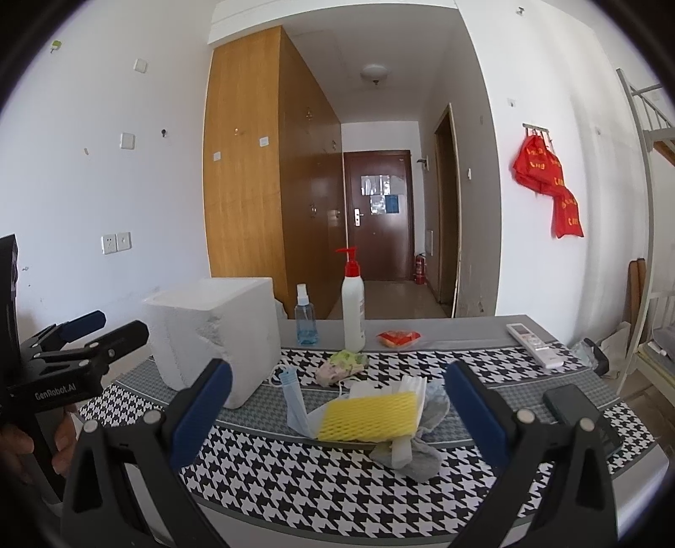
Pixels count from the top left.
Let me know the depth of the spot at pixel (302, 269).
Looks like 1883 millimetres.
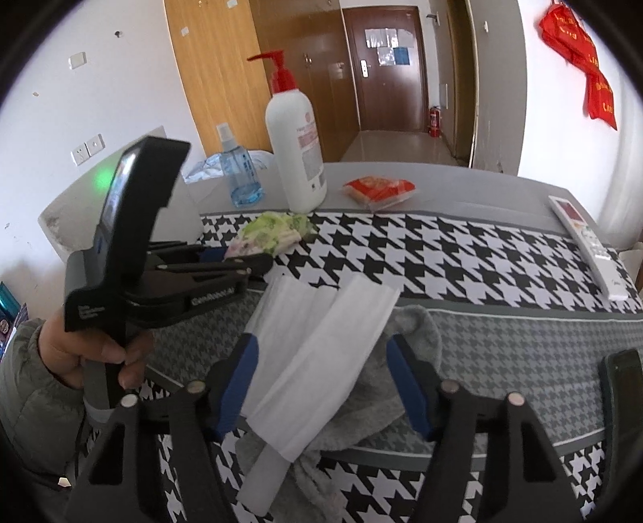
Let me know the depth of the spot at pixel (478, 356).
Looks like 136 millimetres.
